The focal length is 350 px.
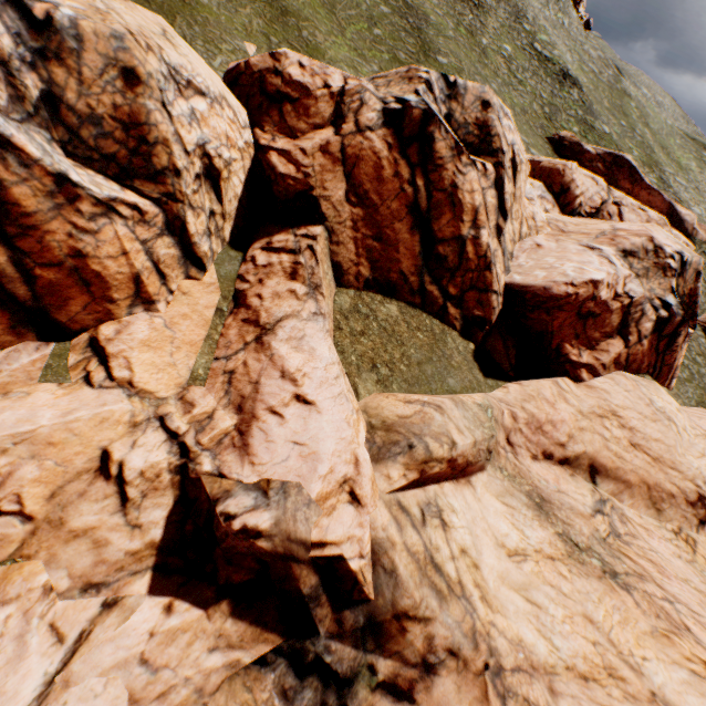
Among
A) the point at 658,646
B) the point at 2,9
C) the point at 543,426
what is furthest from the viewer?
the point at 543,426

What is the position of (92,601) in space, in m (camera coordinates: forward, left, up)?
(8.46, 6.24, -5.94)

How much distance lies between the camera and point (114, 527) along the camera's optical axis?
9.48 meters

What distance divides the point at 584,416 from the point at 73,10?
2348 cm

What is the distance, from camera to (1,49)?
891 centimetres

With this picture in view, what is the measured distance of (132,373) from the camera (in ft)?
36.6

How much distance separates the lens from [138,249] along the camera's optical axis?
1146cm

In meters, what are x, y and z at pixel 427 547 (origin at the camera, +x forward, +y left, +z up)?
(10.57, -2.22, -5.80)

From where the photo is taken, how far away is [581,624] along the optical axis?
10.5 m

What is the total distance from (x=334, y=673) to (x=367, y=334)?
449 inches

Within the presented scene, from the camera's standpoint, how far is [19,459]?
885 centimetres

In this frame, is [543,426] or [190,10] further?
[190,10]

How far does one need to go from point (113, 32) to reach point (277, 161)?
6.24m

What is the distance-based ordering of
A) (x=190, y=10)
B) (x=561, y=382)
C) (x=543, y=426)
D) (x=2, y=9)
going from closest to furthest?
(x=2, y=9)
(x=543, y=426)
(x=561, y=382)
(x=190, y=10)

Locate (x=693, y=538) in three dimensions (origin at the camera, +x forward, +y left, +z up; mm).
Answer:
(15510, -14883, -8115)

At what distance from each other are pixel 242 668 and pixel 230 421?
20.9 feet

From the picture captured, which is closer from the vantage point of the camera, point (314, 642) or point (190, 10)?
point (314, 642)

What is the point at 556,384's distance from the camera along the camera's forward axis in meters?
17.9

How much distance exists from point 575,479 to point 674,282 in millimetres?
13734

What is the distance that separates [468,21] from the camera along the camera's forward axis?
38.6 m

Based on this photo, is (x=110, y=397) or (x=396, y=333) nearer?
(x=110, y=397)

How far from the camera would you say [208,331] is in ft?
43.8

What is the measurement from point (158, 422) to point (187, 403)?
1027 millimetres
